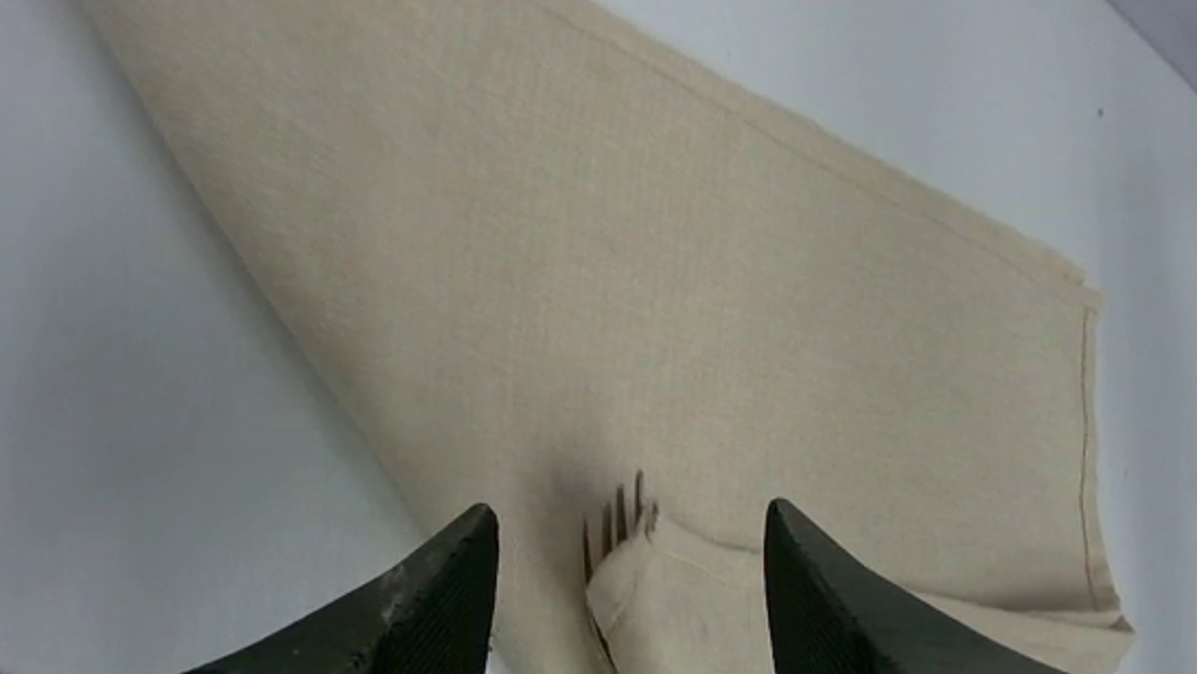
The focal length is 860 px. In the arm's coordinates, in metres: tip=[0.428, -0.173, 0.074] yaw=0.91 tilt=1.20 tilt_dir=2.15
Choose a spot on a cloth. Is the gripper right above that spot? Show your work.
Cloth: pixel (567, 265)
Spot straight below the gripper: (442, 538)
Error right in the picture ≈ 0.032 m
Error up in the picture ≈ 0.073 m
Picture right, in the arm's axes = (cos(yaw), sin(yaw)) = (cos(0.91), sin(0.91)) = (0.614, 0.790)
Picture up, in the arm's axes = (-sin(yaw), cos(yaw)) = (-0.790, 0.614)
Move = error right × picture right + error up × picture up = 0.032 × (0.614, 0.790) + 0.073 × (-0.790, 0.614) = (-0.038, 0.070) m
New position = tip + move = (0.428, -0.173) + (-0.038, 0.070) = (0.390, -0.103) m
Length of the move = √((-0.038)² + 0.070²) = 0.080 m
Lined up (within 0.02 m)? 0.080 ≥ 0.02, so no
